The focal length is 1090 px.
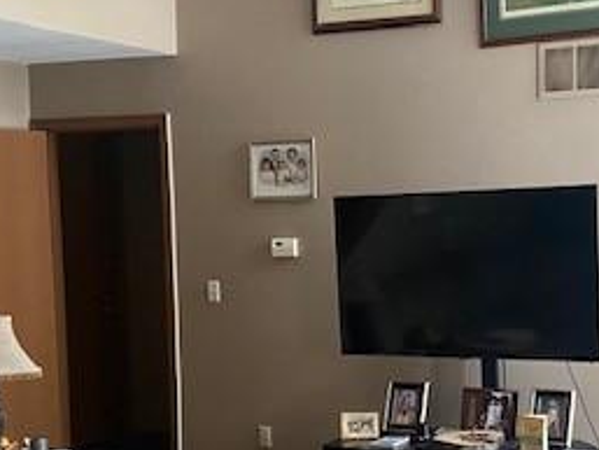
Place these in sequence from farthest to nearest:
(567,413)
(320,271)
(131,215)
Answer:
(131,215) → (320,271) → (567,413)

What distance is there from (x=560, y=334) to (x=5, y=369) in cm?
223

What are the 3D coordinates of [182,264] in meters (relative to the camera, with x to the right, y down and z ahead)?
(-0.63, 0.22, 6.12)

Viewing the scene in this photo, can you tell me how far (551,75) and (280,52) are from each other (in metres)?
1.48

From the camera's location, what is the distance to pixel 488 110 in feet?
17.0

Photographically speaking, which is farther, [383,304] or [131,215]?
[131,215]

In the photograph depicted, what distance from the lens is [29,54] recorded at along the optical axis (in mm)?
6187

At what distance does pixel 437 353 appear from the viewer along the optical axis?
4.88m

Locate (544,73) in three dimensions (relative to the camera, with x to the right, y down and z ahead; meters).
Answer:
(1.14, -0.70, 5.03)

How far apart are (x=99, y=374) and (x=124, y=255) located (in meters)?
0.85

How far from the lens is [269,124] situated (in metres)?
5.80

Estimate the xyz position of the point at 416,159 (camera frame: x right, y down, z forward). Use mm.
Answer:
(578, -320, 5370)

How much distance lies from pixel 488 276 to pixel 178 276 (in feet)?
6.72

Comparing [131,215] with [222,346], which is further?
[131,215]

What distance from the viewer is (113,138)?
7.73 metres

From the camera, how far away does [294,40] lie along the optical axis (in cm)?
573

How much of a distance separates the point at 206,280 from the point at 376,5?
68.7 inches

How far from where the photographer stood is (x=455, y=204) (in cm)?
480

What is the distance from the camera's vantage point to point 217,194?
5.98 metres

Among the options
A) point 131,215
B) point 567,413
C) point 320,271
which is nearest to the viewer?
point 567,413

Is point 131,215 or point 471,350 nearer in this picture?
point 471,350

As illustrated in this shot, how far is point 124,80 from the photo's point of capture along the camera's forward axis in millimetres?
6272

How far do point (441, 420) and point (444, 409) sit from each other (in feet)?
0.20
